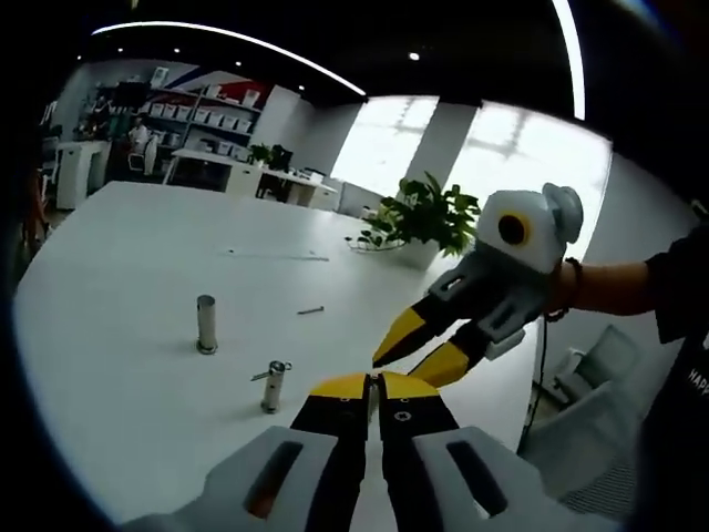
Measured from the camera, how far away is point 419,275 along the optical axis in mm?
817

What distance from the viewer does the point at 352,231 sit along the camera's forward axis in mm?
1060

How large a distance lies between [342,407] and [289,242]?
58.5 centimetres

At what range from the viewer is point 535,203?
0.416 ft

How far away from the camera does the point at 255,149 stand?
2774 millimetres

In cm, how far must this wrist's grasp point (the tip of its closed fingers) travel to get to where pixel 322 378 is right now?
15.9

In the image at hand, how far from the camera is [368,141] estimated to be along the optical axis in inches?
147.78

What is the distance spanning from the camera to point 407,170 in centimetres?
301.7

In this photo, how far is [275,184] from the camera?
3600mm

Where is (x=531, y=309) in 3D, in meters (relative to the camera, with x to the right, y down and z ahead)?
(0.118, 0.029, 0.141)

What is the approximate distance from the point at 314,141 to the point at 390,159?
2.503m

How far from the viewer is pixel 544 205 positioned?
124mm

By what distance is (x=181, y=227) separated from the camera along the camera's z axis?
1.334ft

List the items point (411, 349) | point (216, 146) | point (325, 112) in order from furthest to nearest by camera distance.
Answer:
1. point (325, 112)
2. point (216, 146)
3. point (411, 349)

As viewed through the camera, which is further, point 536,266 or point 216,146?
point 216,146

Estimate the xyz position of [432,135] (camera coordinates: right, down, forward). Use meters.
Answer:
(0.852, -1.836, 2.754)

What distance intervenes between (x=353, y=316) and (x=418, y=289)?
31.9cm

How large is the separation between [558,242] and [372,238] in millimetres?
677

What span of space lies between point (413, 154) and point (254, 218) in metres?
2.857

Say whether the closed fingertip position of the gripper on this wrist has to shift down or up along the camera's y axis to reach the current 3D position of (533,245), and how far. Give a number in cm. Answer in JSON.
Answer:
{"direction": "up", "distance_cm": 7.5}

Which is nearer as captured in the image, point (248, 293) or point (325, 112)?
point (248, 293)

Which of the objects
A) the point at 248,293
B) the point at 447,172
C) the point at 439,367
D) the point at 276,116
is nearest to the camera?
the point at 439,367

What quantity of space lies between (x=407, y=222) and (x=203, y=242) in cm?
66.1

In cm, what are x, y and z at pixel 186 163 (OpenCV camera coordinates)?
(-300.0, -174.4, 265.9)

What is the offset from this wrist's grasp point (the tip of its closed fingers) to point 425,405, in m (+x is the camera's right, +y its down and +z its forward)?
(0.017, -0.008, -0.040)

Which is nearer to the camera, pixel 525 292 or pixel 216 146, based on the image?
pixel 525 292

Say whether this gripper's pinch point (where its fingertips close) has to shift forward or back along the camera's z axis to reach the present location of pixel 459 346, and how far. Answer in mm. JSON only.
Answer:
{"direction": "forward", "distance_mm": 22}
